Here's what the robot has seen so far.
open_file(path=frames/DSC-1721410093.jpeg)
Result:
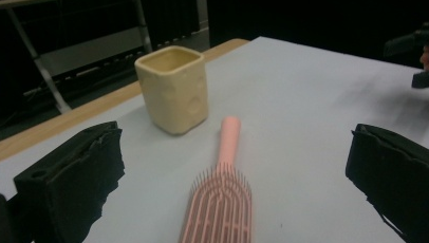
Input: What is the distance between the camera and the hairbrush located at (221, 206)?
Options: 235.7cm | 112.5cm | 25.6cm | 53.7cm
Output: 25.6cm
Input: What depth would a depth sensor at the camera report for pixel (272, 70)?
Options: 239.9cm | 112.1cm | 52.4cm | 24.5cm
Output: 52.4cm
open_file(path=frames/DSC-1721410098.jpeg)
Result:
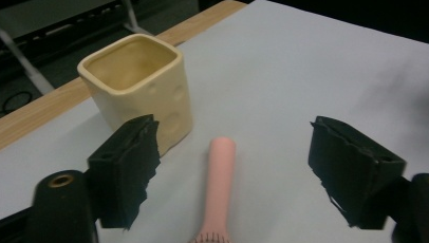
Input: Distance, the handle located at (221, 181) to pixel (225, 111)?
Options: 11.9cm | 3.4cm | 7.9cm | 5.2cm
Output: 11.9cm
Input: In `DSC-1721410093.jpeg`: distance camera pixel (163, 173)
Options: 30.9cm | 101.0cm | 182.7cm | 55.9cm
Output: 30.9cm
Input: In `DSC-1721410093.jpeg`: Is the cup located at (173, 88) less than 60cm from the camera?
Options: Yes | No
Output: Yes
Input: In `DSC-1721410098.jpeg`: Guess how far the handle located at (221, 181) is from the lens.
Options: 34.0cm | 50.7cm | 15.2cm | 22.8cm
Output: 22.8cm
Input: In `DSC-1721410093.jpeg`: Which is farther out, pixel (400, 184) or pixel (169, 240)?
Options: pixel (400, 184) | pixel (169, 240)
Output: pixel (169, 240)
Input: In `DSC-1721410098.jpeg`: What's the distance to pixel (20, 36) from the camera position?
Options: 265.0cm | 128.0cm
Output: 128.0cm
